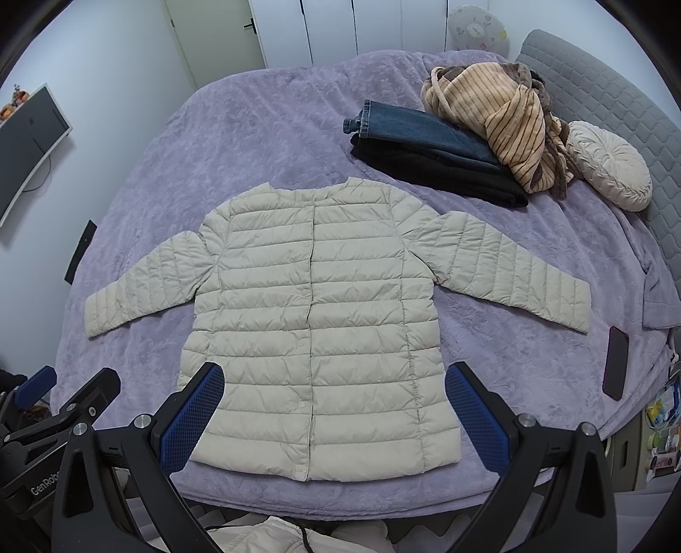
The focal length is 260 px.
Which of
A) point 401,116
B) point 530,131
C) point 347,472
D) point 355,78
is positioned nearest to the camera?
point 347,472

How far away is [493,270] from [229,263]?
472mm

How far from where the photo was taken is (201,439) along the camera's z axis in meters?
0.28

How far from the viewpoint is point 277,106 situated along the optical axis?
0.73 metres

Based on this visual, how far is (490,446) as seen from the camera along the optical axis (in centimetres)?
6.6

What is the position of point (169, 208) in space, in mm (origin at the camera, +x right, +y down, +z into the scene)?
(-439, -210, 568)

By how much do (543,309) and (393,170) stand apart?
434 mm

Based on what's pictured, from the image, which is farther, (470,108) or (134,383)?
(470,108)

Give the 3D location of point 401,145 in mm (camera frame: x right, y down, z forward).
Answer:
(150, -320, 514)

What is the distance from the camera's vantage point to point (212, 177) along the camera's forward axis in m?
0.61

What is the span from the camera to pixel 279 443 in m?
0.28

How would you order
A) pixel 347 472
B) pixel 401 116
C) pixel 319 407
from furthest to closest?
pixel 401 116 > pixel 319 407 > pixel 347 472

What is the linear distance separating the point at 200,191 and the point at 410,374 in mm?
638

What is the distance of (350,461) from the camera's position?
267 mm

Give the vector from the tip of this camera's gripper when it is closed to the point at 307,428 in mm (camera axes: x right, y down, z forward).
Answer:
(-36, 142, 166)

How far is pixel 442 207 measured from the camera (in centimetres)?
50.2

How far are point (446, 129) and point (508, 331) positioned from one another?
1.635ft

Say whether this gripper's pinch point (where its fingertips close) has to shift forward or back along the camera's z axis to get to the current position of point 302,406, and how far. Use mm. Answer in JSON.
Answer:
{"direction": "forward", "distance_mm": 188}

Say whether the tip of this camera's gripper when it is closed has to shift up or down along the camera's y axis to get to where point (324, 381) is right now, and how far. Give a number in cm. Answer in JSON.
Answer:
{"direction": "down", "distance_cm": 9.0}

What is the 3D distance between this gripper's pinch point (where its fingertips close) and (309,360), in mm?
230

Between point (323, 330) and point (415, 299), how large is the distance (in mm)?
146

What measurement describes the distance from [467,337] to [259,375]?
1.034 ft

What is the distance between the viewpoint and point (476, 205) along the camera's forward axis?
0.50 meters

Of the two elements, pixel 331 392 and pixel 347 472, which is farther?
pixel 331 392

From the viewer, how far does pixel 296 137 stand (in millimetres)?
651

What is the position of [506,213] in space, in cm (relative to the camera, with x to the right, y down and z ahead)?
(38.9, -16.8, 48.2)

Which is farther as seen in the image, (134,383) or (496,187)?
(496,187)
